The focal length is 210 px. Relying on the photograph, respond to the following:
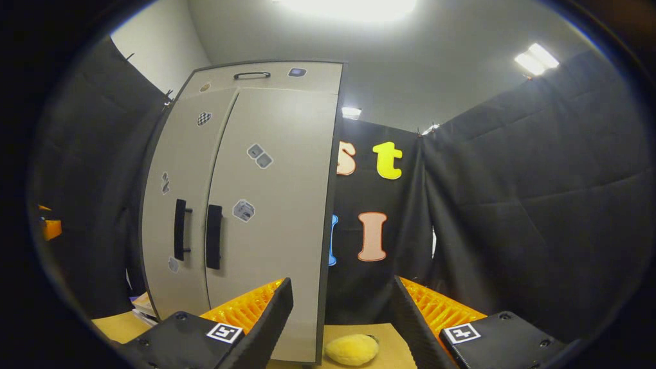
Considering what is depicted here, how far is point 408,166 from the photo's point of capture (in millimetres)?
1164

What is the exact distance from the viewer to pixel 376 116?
1.34m

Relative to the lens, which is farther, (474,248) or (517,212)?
(474,248)

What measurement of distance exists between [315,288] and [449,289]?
2.652 ft

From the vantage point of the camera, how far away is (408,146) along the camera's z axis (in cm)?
123.0

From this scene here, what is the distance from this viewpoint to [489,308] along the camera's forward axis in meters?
0.47

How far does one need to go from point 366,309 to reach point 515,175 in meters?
1.03

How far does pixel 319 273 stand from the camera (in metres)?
0.35

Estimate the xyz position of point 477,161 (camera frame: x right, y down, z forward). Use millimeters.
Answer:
(673, -132, 749)

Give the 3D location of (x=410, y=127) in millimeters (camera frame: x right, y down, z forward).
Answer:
(590, -481, 1367)

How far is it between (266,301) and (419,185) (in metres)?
1.16

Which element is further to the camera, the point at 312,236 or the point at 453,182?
the point at 453,182

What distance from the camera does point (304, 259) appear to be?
355 mm

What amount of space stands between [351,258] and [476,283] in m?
0.62

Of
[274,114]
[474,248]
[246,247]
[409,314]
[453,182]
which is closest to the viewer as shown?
[409,314]

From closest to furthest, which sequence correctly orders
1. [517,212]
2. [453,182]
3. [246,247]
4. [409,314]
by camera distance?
1. [409,314]
2. [246,247]
3. [517,212]
4. [453,182]

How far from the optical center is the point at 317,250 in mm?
366

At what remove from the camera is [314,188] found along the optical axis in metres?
0.39

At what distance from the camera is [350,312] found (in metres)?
0.89

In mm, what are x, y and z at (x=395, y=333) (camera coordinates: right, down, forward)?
(312, 822, 710)

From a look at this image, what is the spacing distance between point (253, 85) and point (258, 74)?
0.06 m

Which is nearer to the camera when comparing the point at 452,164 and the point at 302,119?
the point at 302,119

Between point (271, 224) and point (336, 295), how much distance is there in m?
0.79
